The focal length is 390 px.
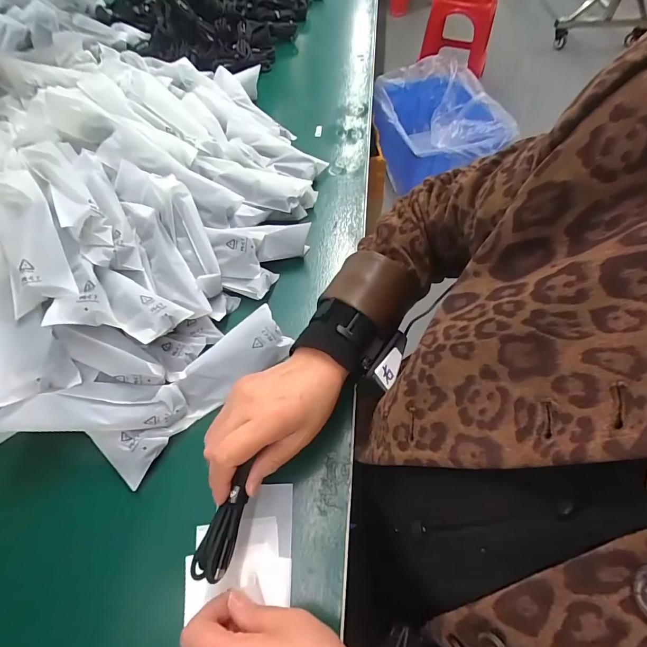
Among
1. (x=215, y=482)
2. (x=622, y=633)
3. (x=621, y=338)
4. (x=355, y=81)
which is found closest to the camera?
(x=622, y=633)

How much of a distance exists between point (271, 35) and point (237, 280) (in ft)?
2.062

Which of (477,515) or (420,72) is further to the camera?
(420,72)

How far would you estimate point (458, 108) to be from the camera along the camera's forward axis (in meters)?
1.664

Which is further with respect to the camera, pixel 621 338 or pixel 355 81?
pixel 355 81

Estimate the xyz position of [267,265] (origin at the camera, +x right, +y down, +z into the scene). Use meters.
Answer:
(-0.070, -0.072, 0.481)

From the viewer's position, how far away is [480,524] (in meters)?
0.195

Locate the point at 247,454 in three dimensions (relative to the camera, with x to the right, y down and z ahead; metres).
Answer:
(-0.054, 0.092, 0.274)

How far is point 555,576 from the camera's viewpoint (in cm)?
16.2

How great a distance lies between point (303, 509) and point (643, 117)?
35.0 cm

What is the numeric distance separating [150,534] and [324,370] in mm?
241

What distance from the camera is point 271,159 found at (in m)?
0.558

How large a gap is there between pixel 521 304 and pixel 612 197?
64mm

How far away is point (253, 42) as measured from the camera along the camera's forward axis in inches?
29.86

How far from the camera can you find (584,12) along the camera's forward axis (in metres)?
2.052

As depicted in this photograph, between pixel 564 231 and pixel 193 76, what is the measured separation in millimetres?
580

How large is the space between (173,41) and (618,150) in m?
0.865

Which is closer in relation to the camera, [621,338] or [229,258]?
[621,338]

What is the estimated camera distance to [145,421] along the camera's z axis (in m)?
0.357

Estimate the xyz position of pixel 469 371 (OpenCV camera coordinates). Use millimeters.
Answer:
(83, 28, 222)

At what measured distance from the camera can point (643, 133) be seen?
177mm

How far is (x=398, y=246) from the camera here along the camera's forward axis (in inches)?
14.57

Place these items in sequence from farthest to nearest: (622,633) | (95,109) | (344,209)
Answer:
(344,209)
(95,109)
(622,633)
